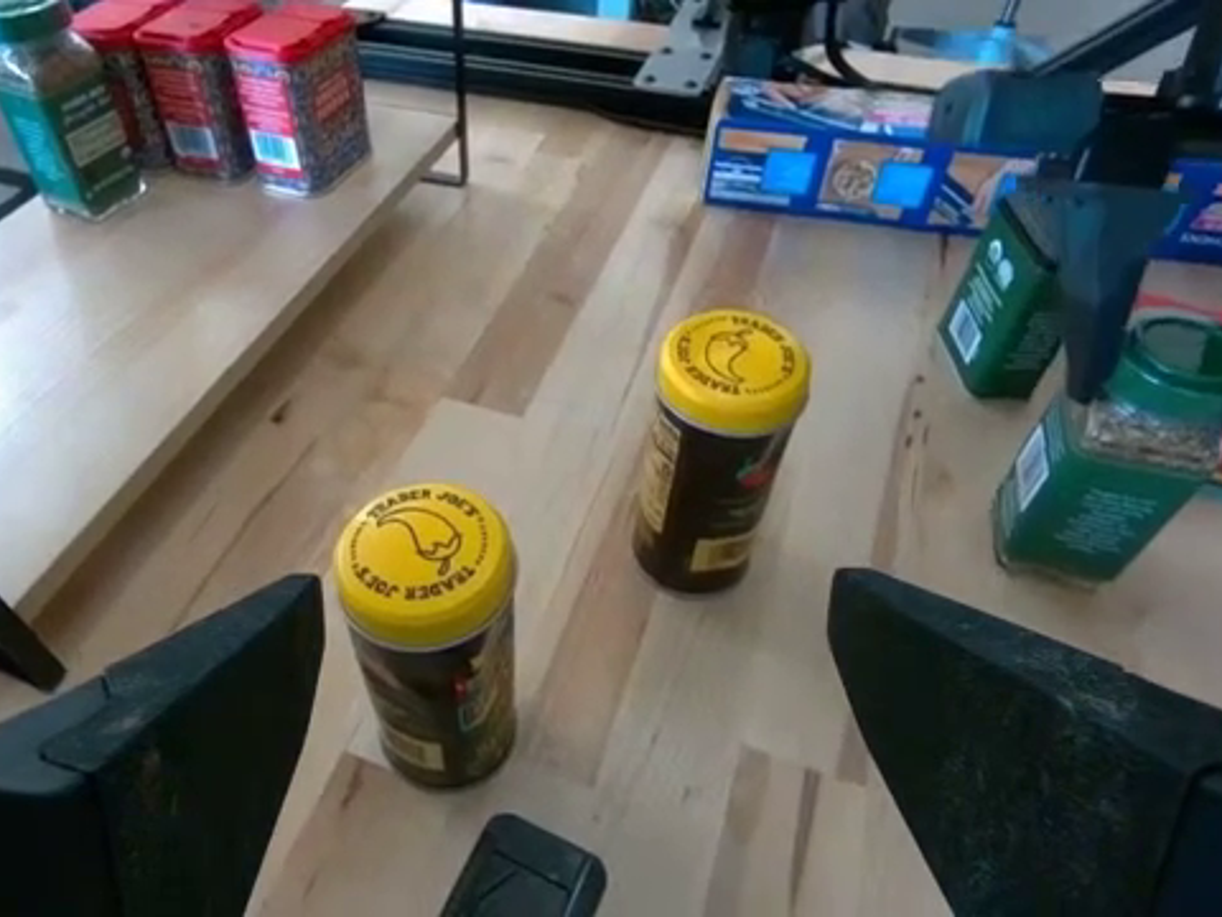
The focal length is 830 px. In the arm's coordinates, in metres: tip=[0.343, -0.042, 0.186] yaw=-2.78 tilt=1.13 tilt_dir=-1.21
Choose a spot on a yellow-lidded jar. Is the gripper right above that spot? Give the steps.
Yellow-lidded jar: pixel (426, 548)
Where the gripper would land: (542, 892)
Offset right in the image ≈ -0.028 m
Offset up in the image ≈ 0.075 m
Image right, in the arm's axes = (cos(yaw), sin(yaw)) = (cos(-2.78), sin(-2.78)) = (-0.935, -0.354)
Image up, in the arm's axes = (-sin(yaw), cos(yaw)) = (0.354, -0.935)
Move = offset right × image right + offset up × image up = -0.028 × (-0.935, -0.354) + 0.075 × (0.354, -0.935) = (0.053, -0.060) m
Target = tip + move = (0.343, -0.042) + (0.053, -0.060) = (0.396, -0.102) m
Distance to move = √(0.053² + (-0.060)²) = 0.080 m
Lined up (within 0.02 m)? 0.080 ≥ 0.02, so no
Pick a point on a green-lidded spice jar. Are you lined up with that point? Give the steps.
Green-lidded spice jar: pixel (1111, 469)
Where the gripper would land: (542, 892)
Offset right in the image ≈ 0.206 m
Offset up in the image ≈ 0.137 m
Image right, in the arm's axes = (cos(yaw), sin(yaw)) = (cos(-2.78), sin(-2.78)) = (-0.935, -0.354)
Image up, in the arm's axes = (-sin(yaw), cos(yaw)) = (0.354, -0.935)
Move = offset right × image right + offset up × image up = 0.206 × (-0.935, -0.354) + 0.137 × (0.354, -0.935) = (-0.144, -0.201) m
Target = tip + move = (0.343, -0.042) + (-0.144, -0.201) = (0.199, -0.243) m
Distance to move = √((-0.144)² + (-0.201)²) = 0.247 m
Lined up (within 0.02 m)? 0.247 ≥ 0.02, so no
